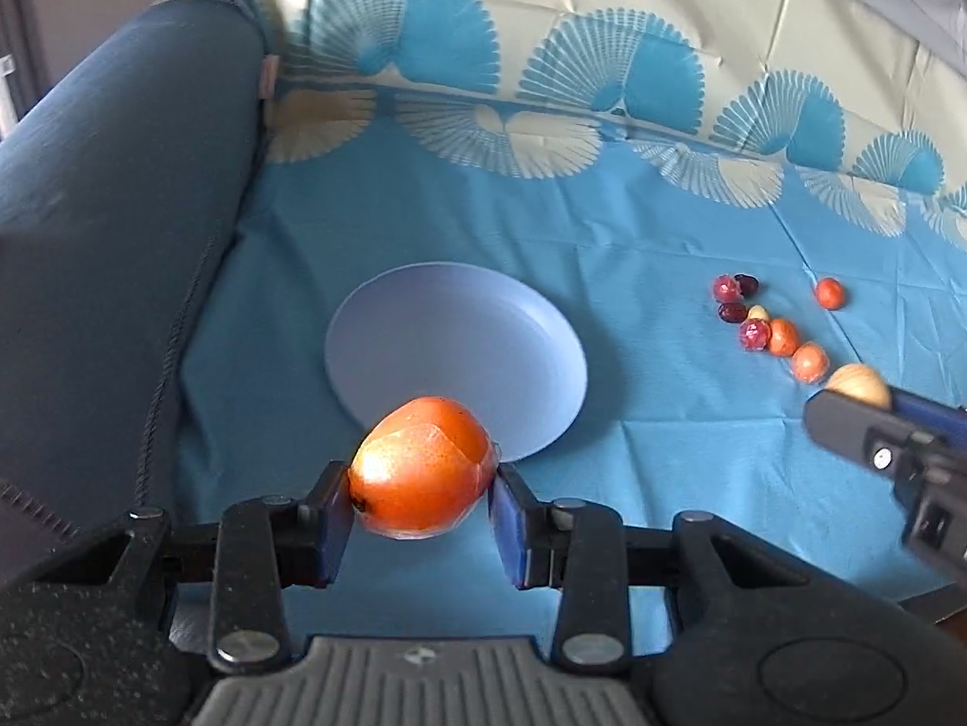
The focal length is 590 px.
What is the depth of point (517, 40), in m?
0.667
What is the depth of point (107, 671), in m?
0.050
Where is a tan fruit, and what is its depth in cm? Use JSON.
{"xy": [859, 383], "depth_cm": 16.1}
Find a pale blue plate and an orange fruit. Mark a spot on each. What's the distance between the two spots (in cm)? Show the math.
Pale blue plate: at (441, 338), depth ≈ 47.8 cm
Orange fruit: at (421, 465), depth ≈ 13.4 cm
Gap across the image ≈ 3.1 cm
Depth gap = 47.8 − 13.4 = 34.4 cm
Total distance = √(gap across the image² + depth gap²) = √(3.1² + 34.4²) = 34.5 cm
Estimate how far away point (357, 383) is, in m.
0.427
